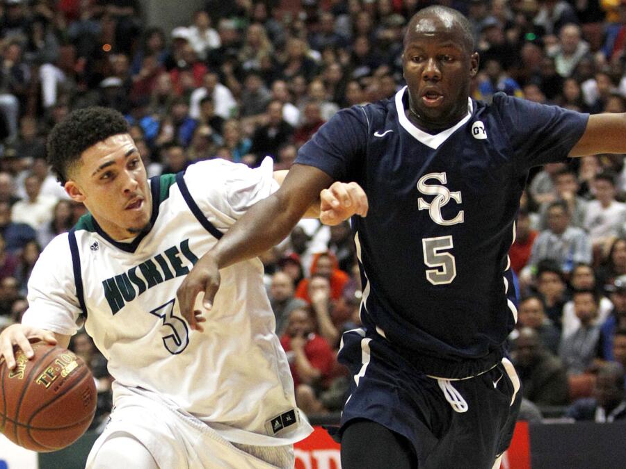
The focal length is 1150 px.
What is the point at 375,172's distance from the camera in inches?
163

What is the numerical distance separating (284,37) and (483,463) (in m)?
12.3

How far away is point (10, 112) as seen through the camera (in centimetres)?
1615

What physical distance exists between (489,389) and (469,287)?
1.39 ft

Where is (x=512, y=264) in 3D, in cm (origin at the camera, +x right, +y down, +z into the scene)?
(187, 28, 1077)

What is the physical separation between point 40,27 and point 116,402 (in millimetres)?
13599

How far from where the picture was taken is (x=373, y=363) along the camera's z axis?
13.9 ft

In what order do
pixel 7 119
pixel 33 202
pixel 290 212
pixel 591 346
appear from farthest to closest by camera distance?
pixel 7 119 > pixel 33 202 > pixel 591 346 > pixel 290 212

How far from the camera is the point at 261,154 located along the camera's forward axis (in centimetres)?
1330

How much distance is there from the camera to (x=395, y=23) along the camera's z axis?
49.4 ft

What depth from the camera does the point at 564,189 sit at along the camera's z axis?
11.1m

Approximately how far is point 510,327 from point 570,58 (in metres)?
9.84

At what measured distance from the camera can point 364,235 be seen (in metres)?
4.23

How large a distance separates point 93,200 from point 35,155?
35.9 ft

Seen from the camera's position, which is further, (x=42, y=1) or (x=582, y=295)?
(x=42, y=1)

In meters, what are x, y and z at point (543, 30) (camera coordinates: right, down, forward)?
(2.89, -2.56, 14.39)

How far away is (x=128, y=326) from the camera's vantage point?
4.53 metres

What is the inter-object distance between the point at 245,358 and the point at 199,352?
18 centimetres

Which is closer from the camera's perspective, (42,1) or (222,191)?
(222,191)

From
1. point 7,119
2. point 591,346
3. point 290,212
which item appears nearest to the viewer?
point 290,212

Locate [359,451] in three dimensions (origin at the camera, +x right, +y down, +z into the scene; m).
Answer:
(0.16, 0.75, 3.93)

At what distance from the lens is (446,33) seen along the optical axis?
13.2 ft

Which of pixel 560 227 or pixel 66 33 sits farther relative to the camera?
pixel 66 33
